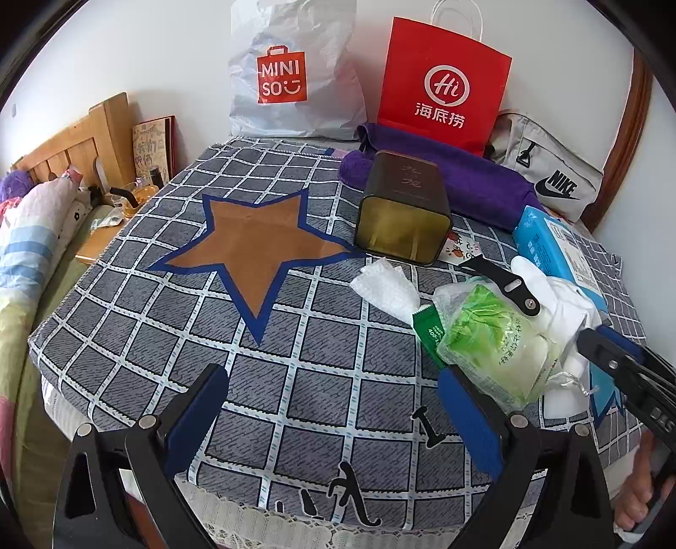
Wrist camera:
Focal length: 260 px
What's the camera depth reading for the checked bedcover at (295, 380)? Use millimetres. Number only. Answer: 160
What's the camera depth reading for point (214, 482)? Use millimetres. Number only. Answer: 110
What's the camera depth reading for point (498, 327)? Use millimetres. Number only. Answer: 136
What's the camera depth reading for point (164, 430)? Use millimetres. Number only. Answer: 60
What's the camera depth reading for point (400, 124)? Use millimetres. Number only. Answer: 408
What's the camera depth reading for point (239, 331)? Use millimetres. Number only. Answer: 176
From where this photo was taken, how far away is point (344, 422)? Use millimetres. Number only. Answer: 146
